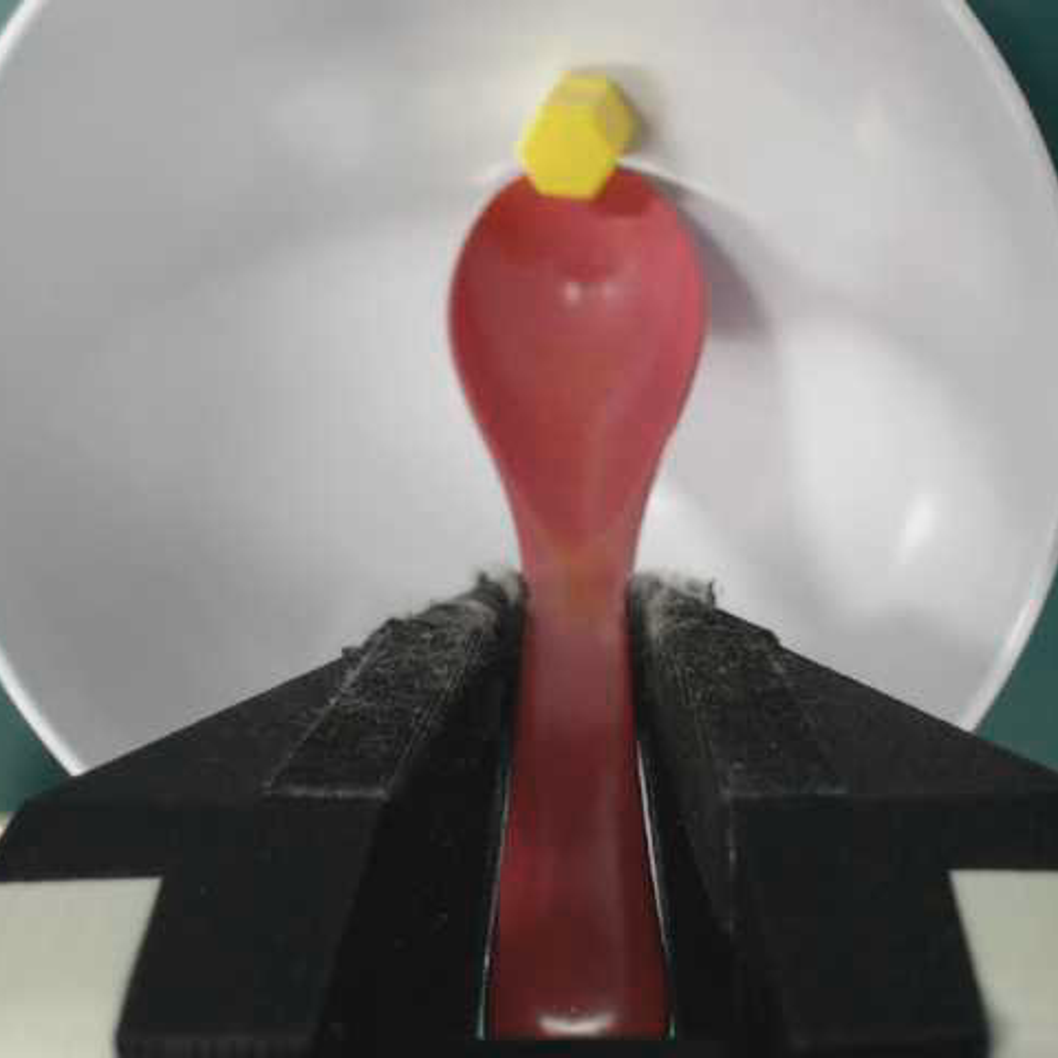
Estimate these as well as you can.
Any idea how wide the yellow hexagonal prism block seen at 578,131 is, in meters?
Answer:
0.014 metres
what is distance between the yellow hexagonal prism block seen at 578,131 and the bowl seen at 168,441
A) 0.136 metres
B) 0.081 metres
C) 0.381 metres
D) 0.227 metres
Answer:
B)
